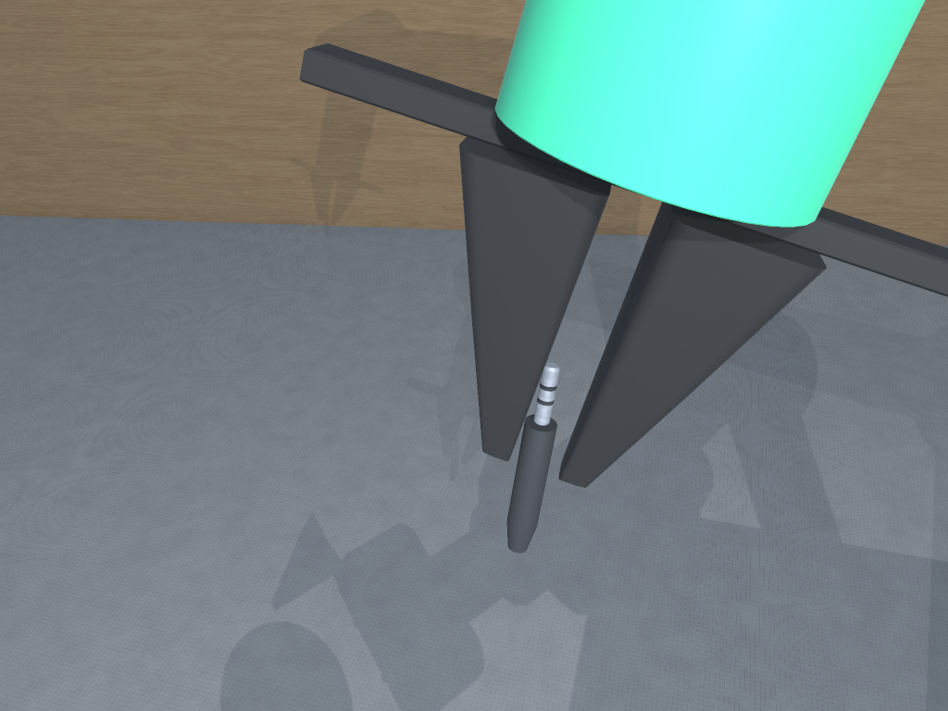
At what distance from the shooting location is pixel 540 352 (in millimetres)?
160

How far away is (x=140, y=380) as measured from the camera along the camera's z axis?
7.539 ft

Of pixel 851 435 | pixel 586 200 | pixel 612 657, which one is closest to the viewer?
pixel 586 200

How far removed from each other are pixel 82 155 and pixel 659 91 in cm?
331.3

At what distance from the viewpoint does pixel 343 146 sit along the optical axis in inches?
113.81

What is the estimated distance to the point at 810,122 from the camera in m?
0.120

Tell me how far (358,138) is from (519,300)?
9.321 ft

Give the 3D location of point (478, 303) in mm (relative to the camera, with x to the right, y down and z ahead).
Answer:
(1, -10, 157)

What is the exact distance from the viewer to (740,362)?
7.589 ft

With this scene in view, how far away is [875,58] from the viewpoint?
120 mm

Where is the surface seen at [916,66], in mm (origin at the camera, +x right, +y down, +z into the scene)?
(1351, -884, 2542)

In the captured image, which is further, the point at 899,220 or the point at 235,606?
the point at 899,220

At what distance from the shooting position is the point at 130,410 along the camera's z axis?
2.186 metres

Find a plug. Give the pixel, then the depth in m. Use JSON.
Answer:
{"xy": [532, 465], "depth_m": 0.179}

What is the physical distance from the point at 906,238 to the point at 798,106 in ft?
0.155

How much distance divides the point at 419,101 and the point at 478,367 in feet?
0.170

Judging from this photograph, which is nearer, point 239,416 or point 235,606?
point 235,606

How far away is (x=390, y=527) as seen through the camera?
1.828m
